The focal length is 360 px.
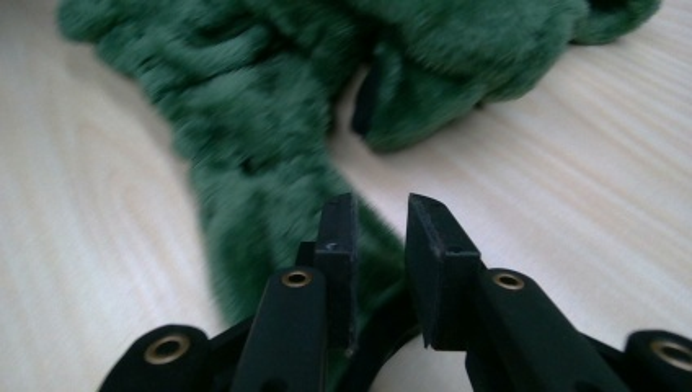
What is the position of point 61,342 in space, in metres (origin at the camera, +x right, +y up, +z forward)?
(-0.104, -0.053, 0.128)

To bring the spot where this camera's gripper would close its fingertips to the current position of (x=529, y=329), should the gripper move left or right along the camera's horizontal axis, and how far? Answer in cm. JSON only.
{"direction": "right", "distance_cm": 1.8}

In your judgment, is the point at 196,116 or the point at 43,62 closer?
the point at 196,116

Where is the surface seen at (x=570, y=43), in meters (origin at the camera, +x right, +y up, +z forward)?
(0.120, 0.081, 0.187)

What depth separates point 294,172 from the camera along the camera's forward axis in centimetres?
12.8

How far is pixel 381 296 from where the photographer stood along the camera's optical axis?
0.10 m

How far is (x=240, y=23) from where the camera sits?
0.15 meters

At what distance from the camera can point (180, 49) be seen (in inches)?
5.85

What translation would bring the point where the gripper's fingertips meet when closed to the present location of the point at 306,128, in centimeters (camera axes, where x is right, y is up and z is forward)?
(-2.5, 3.4, 3.0)

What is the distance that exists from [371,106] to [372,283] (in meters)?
0.07

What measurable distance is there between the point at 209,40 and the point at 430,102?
9.8cm

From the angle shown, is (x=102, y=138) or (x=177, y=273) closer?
(x=177, y=273)

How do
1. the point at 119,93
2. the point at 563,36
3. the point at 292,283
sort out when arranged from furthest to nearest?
the point at 119,93 → the point at 563,36 → the point at 292,283

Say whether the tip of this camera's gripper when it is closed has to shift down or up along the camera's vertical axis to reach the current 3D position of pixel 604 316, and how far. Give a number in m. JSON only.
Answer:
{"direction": "down", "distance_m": 0.036}

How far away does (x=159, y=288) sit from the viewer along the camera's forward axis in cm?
13.6

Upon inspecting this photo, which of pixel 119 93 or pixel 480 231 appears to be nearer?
pixel 480 231

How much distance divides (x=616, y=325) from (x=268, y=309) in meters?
0.13

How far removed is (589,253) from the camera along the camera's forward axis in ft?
0.44

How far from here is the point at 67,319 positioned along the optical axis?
0.13 metres

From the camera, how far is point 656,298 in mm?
126

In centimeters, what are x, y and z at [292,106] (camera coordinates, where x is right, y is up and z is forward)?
(-2.2, 3.7, 14.7)

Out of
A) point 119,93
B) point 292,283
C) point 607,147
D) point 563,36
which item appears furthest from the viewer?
point 119,93

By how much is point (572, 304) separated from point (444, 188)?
6.2 centimetres

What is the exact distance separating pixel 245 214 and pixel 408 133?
0.07 m

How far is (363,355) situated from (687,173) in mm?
159

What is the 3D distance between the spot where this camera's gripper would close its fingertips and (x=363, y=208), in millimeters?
19

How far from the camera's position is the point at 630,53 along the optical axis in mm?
182
